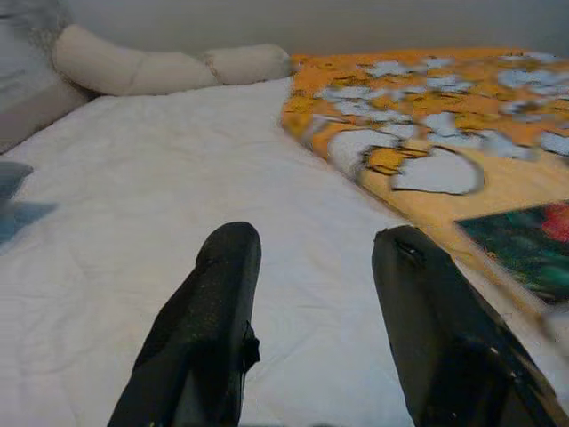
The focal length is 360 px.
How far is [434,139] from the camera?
0.638m

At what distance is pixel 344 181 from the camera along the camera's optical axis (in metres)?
0.564

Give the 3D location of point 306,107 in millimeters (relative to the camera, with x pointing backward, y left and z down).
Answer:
(-862, -45, -253)

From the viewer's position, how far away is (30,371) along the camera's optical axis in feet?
1.080

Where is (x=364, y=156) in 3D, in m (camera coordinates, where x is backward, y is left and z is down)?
(-0.561, -0.118, -0.089)

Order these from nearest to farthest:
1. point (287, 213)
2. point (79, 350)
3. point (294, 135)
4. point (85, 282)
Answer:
point (79, 350)
point (85, 282)
point (287, 213)
point (294, 135)

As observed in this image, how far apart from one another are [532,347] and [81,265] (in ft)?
1.601

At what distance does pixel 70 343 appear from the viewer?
0.349 metres

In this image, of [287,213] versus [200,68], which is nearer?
[287,213]

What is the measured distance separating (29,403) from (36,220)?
31.9cm

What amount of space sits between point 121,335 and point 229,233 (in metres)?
0.324

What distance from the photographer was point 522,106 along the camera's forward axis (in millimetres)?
753

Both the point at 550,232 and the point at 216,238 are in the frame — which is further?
the point at 550,232

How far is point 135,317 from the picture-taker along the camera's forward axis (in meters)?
0.372

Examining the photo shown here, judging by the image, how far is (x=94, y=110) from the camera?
3.310 ft

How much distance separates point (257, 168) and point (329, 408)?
0.425 metres

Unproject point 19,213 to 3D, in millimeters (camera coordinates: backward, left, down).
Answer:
(-559, 415, 0)

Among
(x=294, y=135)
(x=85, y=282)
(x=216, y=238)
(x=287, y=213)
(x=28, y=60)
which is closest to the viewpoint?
(x=216, y=238)

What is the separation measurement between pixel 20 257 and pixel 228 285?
1.689 feet

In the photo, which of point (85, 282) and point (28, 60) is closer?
point (85, 282)

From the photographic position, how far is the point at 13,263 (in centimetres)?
45.2

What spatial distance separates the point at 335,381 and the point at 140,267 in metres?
0.264

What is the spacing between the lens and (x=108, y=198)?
1.916ft
